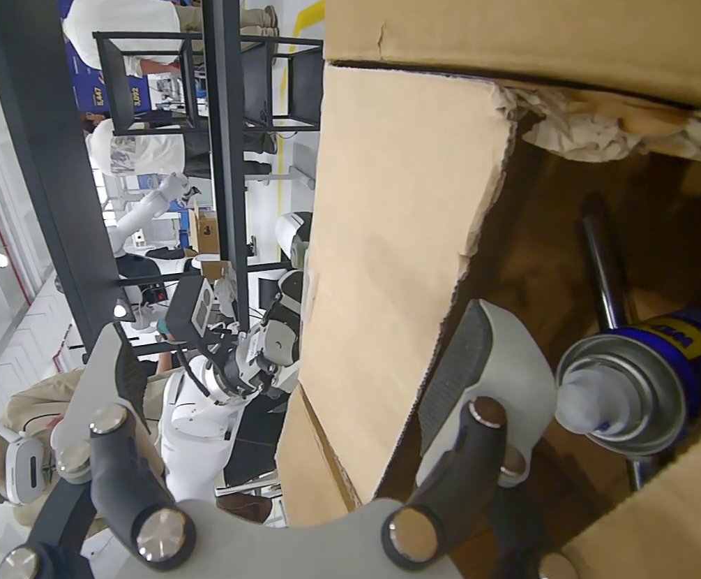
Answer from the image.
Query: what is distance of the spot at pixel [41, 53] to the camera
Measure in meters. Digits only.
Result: 0.473
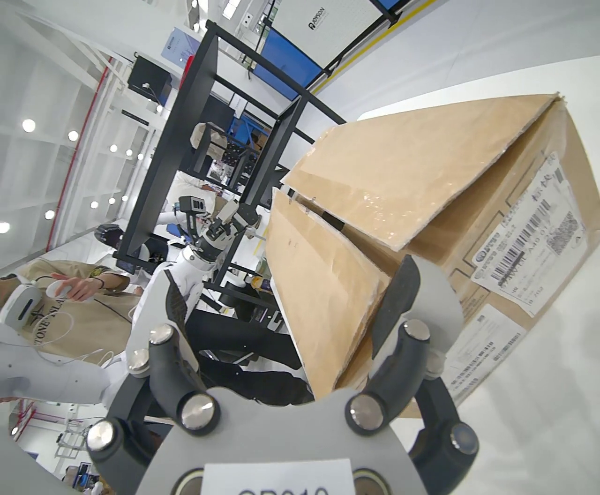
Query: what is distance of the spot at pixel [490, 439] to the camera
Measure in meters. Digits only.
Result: 0.187
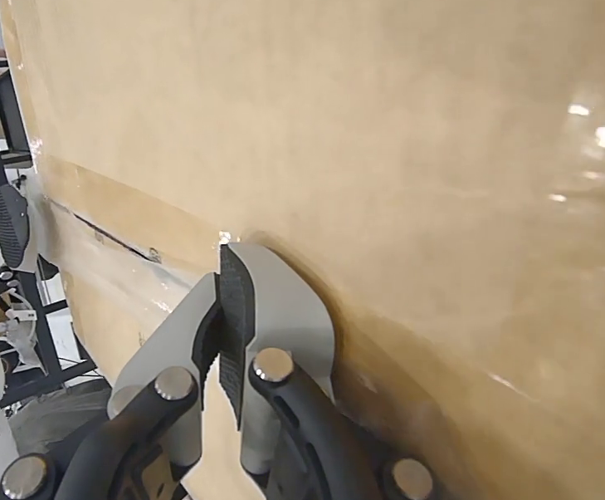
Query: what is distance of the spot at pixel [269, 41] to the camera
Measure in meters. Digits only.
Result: 0.091
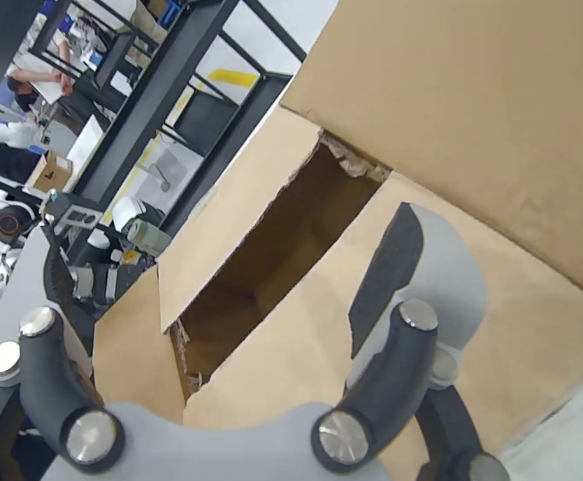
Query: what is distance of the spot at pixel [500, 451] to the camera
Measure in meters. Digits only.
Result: 0.149
